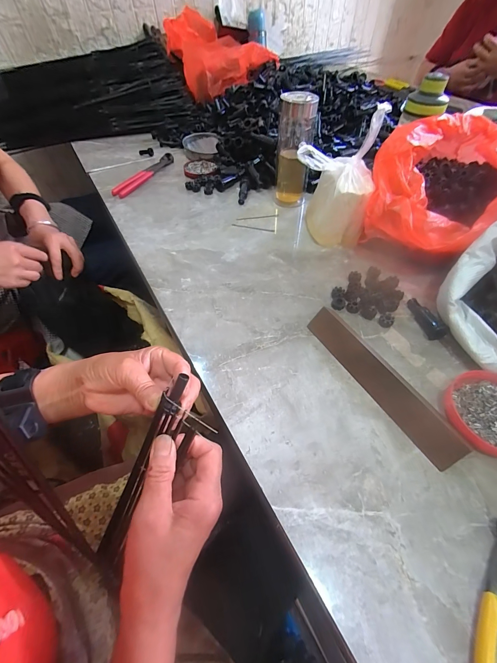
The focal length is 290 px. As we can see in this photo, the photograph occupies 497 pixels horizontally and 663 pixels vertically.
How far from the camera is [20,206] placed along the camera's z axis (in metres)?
0.642

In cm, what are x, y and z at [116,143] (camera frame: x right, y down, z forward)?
(-37.6, -53.8, 82.1)

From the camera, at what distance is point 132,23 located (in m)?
1.054

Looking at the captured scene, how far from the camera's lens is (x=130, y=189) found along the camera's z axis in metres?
0.643

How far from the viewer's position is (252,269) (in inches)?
19.06

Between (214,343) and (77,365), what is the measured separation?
6.35 inches

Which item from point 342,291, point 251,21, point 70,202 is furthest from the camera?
point 251,21

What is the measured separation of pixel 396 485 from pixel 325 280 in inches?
11.60

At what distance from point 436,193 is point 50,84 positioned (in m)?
1.194

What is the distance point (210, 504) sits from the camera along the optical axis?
0.762 feet

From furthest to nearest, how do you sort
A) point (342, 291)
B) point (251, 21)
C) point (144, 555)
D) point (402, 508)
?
point (251, 21) > point (342, 291) > point (402, 508) > point (144, 555)

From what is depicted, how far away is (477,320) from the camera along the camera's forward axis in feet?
1.165

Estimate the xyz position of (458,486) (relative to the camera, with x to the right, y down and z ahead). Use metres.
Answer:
(0.205, 0.151, 0.280)

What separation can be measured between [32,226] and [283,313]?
0.598 metres

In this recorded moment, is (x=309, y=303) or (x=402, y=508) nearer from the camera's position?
(x=402, y=508)

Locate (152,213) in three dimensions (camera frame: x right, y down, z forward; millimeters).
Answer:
(-198, -245, 594)

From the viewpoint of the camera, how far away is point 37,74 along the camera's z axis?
3.107 ft

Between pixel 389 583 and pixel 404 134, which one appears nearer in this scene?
pixel 389 583

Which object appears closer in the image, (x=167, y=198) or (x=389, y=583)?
(x=389, y=583)

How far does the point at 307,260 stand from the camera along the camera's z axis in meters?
0.493

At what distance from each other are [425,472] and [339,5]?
6.743 ft

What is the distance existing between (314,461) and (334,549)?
0.238ft

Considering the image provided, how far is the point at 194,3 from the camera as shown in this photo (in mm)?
1087
